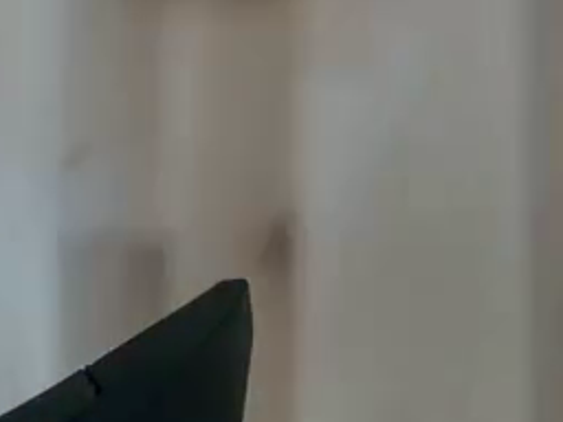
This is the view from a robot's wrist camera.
* **the spot at pixel <425, 31> depth value (m):** 0.269
* **viewer distance to the spot at pixel <203, 256> (m):** 0.253
* **camera-to-spot at pixel <311, 291> distance (m):** 0.257
* **estimated 3D distance, the spot at pixel <311, 291> to the spot at pixel <203, 256> (m):** 0.040
